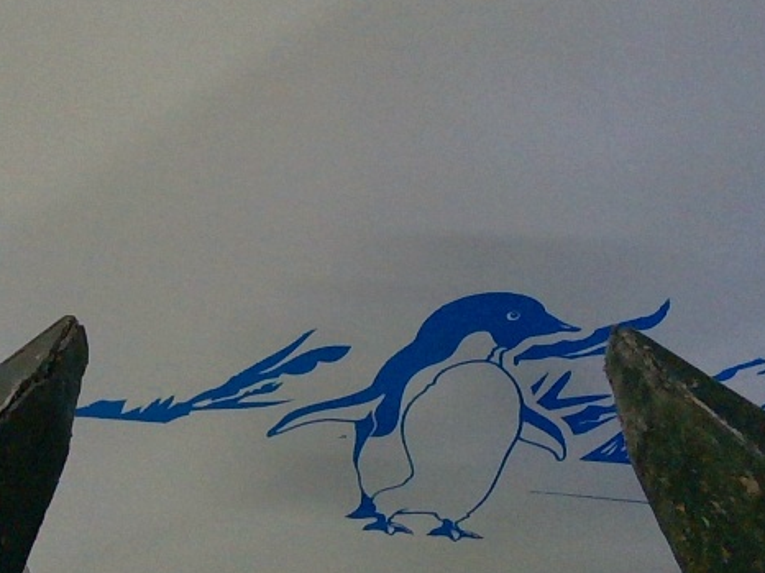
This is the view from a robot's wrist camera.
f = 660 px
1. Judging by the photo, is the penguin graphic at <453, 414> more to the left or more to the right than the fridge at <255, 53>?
right
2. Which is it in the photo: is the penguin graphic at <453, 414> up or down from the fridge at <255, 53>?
down
